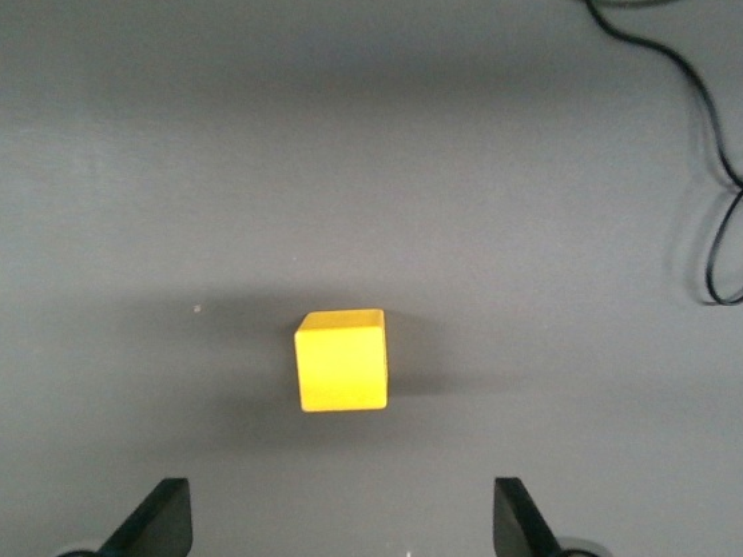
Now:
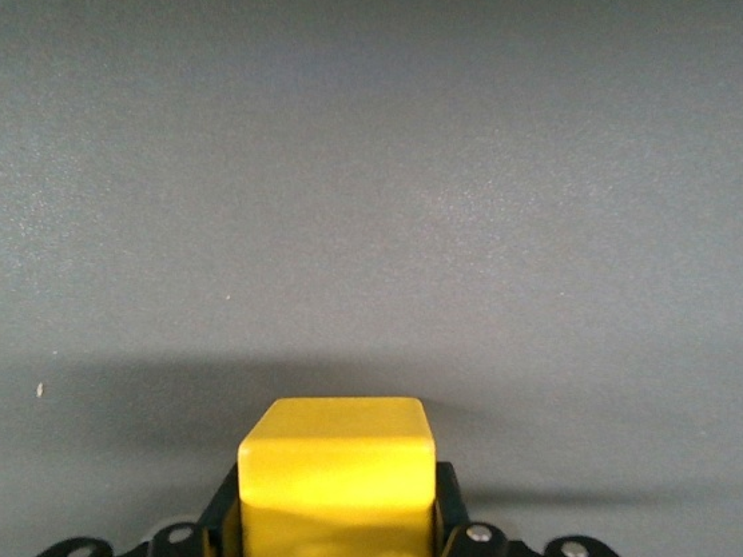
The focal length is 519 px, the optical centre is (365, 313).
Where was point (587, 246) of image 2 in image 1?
[486, 229]
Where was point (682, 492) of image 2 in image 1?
[534, 356]
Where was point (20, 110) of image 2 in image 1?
[183, 161]
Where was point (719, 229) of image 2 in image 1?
[557, 219]
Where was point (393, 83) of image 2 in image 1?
[382, 143]
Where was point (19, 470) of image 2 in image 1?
[194, 349]
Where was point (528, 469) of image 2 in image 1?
[454, 345]
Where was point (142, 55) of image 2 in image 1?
[246, 129]
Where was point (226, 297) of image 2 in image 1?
[296, 259]
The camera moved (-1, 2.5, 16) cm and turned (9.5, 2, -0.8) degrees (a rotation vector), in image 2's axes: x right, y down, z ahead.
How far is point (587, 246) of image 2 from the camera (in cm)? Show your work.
In image 1: (486, 229)
Lens distortion: small
Corrected for the turn = (486, 229) rotated by (-9.5, -2, 0.8) degrees = (466, 318)
Shift in x = 466 - 587 = -121 px
Pixels from centre = 466 - 365 = 101 px
Depth = (focal length × move right - pixels from centre × move ahead) / shift = (519 × (-1) - 101 × 16) / (-121) = (-519 - 1616) / (-121) = -2135 / (-121) = 17.6 cm
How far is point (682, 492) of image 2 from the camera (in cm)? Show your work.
In image 1: (534, 356)
Lens distortion: small
Corrected for the turn = (534, 356) rotated by (-9.5, -2, 0.8) degrees = (517, 446)
Shift in x = 517 - 682 = -165 px
Pixels from centre = 517 - 365 = 152 px
Depth = (focal length × move right - pixels from centre × move ahead) / shift = (519 × (-1) - 152 × 16) / (-165) = (-519 - 2432) / (-165) = -2951 / (-165) = 17.9 cm
